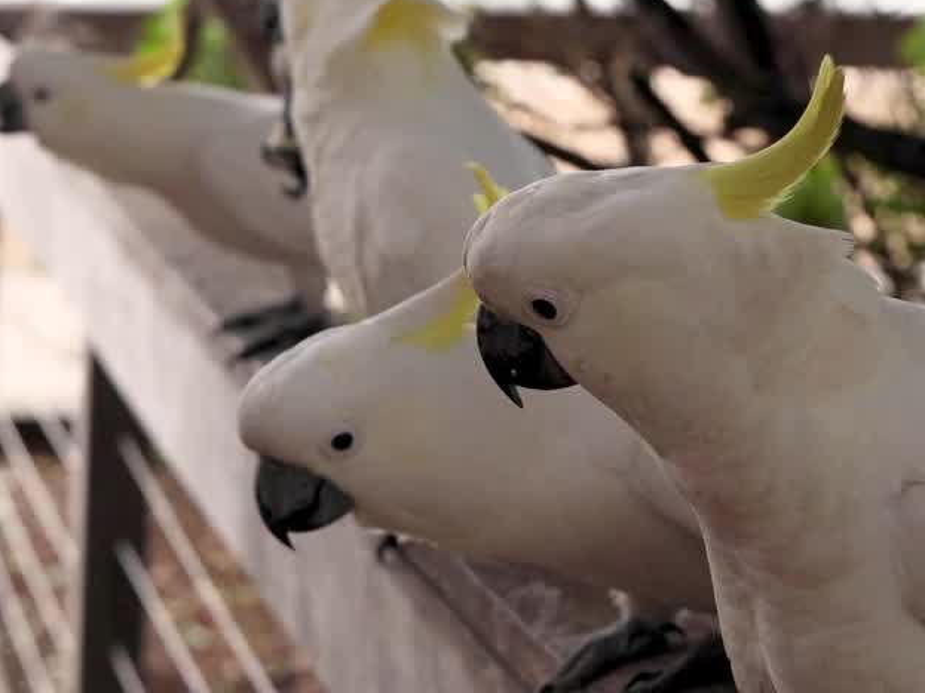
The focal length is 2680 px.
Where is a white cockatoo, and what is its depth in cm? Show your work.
Position in the image: (478, 471)
Opposite edges: (273, 361), (711, 600)
Apparent size = √((711 - 273)² + (600 - 361)²) = 499 px
Real size ≈ 22.0 cm
Distance = focal length × real size / apparent size = 2680 × 22.0 / 499 = 118.2 cm
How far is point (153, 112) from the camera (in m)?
1.755
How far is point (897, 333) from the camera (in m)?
0.995
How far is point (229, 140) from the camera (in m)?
1.724
